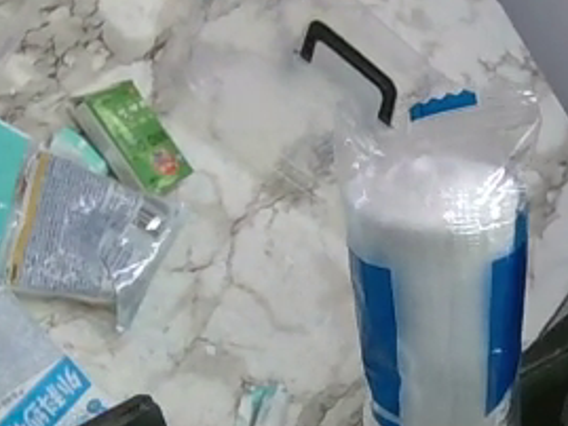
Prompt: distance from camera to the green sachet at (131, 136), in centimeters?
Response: 41.2cm

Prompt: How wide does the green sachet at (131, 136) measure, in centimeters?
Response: 3.4cm

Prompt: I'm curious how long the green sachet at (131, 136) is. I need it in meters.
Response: 0.060m

